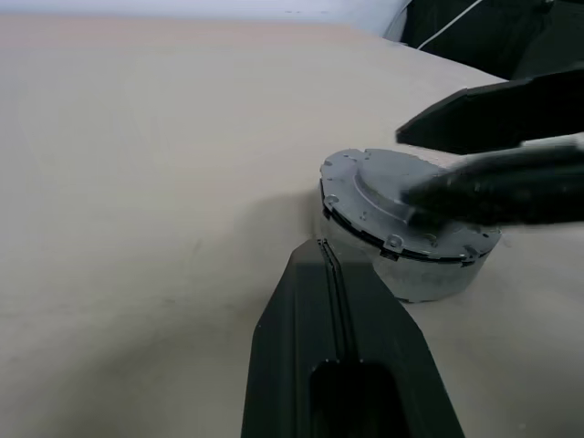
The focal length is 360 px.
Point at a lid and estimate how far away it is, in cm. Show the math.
Location: (383, 196)
Opposite edges: (322, 167), (495, 245)
Apparent size = √((495 − 322)² + (245 − 167)²) = 190 px
Real size ≈ 8.6 cm
Distance from the camera = focal length × real size ÷ apparent size = 360 × 8.6 ÷ 190 = 16.3 cm
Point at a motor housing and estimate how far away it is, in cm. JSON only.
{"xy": [429, 273], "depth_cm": 14.5}
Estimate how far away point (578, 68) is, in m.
0.133
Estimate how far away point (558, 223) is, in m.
0.104
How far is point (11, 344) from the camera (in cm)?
12.3
